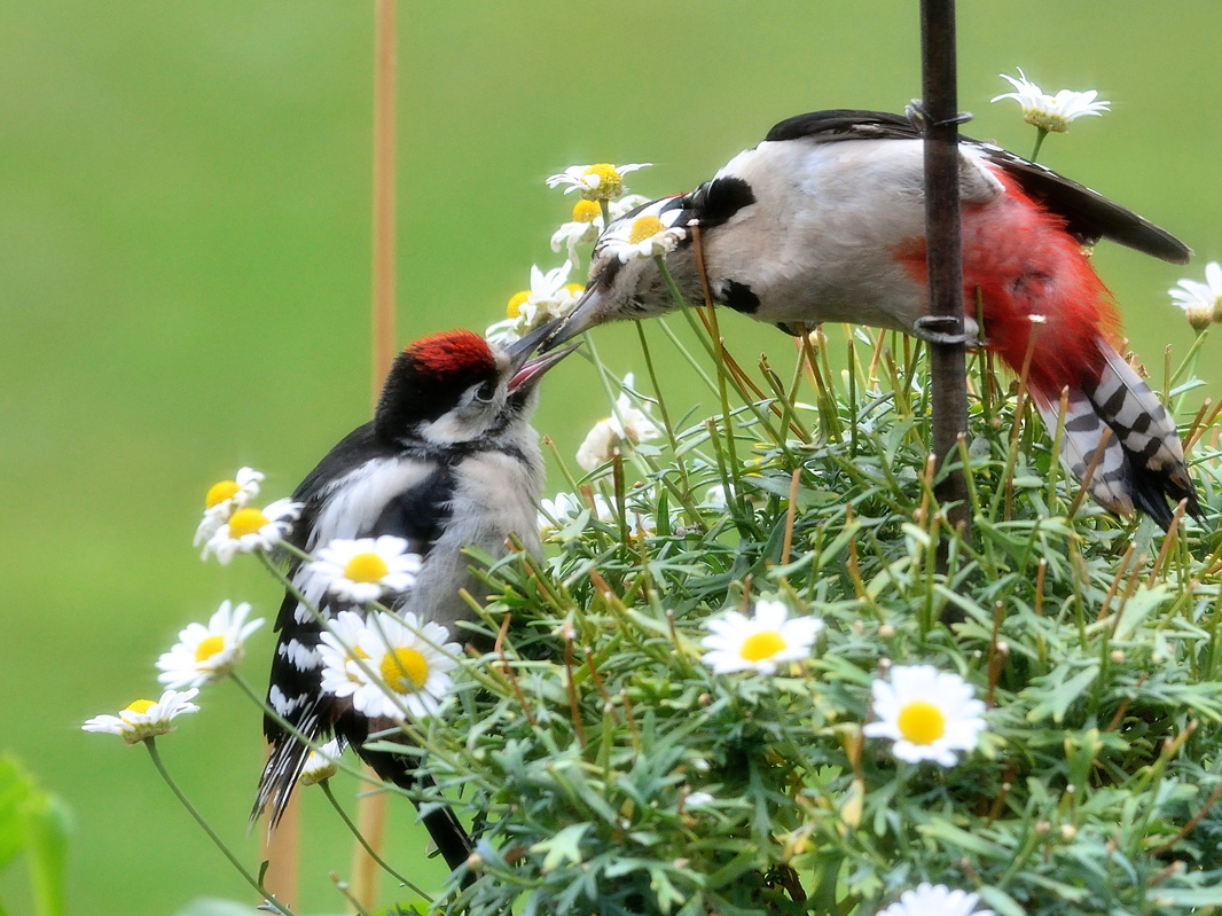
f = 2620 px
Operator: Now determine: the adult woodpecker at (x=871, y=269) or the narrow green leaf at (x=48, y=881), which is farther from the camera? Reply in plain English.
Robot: Probably the narrow green leaf.
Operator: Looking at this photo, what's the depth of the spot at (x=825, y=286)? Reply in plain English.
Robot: The camera is 80.9 cm from the spot at (x=825, y=286).
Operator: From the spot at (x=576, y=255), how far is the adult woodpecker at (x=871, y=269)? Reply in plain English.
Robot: It comes to 9.5 cm.
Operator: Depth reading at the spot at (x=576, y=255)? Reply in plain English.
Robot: 82.4 cm or so.
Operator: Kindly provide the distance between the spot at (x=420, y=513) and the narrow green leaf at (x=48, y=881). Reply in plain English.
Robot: It comes to 22.6 cm.
